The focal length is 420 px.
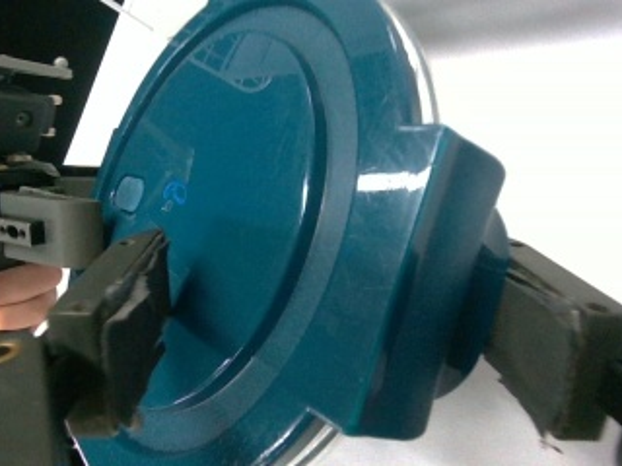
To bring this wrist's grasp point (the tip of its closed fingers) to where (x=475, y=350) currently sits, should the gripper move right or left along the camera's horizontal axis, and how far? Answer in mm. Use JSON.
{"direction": "right", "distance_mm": 28}

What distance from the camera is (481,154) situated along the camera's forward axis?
62 mm

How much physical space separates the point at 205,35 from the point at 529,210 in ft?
0.351

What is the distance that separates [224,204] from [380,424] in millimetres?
51

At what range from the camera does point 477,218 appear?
0.064 meters

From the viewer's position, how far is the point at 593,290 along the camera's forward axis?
0.069 meters

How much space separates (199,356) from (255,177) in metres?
0.037

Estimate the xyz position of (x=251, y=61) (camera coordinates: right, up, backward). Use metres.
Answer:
(-0.014, 0.040, -0.098)

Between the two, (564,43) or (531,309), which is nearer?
(531,309)

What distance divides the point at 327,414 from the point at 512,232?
8.4 centimetres

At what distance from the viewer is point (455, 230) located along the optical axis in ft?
0.205

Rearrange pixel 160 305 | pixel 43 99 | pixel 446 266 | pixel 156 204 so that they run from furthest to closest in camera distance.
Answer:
pixel 43 99 > pixel 156 204 > pixel 160 305 > pixel 446 266

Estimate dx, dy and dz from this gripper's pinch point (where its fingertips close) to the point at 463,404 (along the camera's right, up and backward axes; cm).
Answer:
(4.2, -4.2, -0.9)

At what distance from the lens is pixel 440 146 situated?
2.34 inches

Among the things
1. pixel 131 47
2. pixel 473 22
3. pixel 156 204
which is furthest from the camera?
pixel 131 47

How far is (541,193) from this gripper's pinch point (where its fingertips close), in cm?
6.7

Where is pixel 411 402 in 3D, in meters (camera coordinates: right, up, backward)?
(0.016, -0.028, -0.070)

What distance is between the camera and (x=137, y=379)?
2.78 inches

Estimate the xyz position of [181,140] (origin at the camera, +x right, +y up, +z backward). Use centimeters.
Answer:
(-3.6, 2.5, -11.4)

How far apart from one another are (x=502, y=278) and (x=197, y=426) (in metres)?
0.061

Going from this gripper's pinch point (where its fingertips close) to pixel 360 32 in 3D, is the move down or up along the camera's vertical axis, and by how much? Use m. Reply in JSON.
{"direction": "up", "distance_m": 0.042}

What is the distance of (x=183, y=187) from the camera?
0.103m

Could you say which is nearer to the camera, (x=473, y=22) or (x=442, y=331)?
(x=442, y=331)

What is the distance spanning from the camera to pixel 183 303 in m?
0.091

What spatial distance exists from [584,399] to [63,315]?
0.254ft

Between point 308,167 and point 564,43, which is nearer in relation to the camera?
point 308,167

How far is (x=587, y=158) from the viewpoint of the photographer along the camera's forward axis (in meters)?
0.117
